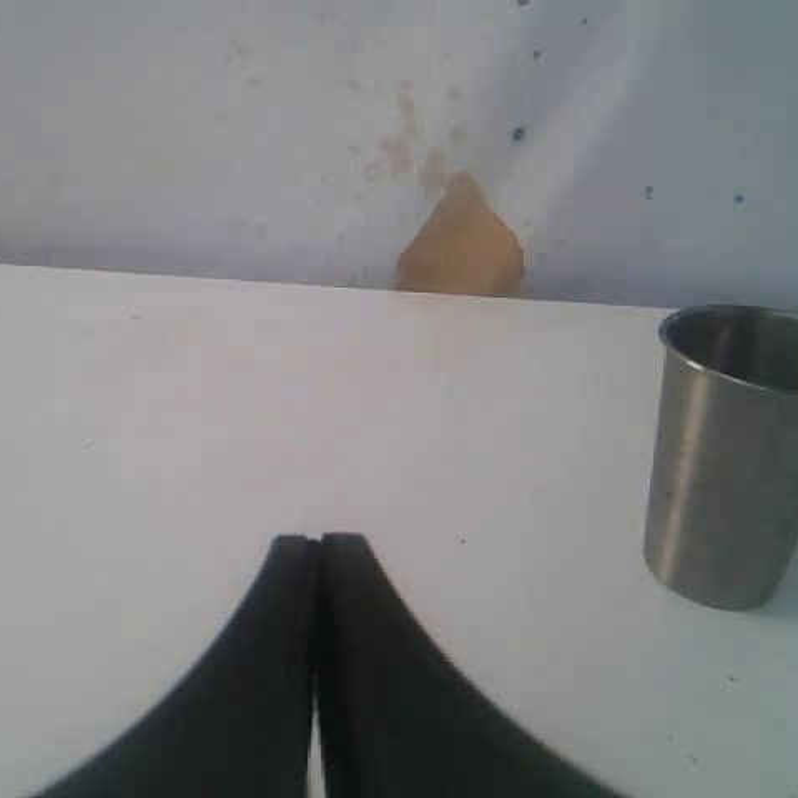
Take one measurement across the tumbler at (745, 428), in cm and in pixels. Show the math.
True size ≈ 13.4 cm
Endpoints: (733, 610), (754, 309)
Size in the image = √((754 - 733)² + (610 - 309)²) = 302 px
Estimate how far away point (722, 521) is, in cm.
34.4
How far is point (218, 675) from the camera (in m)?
0.078
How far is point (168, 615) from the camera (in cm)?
35.0
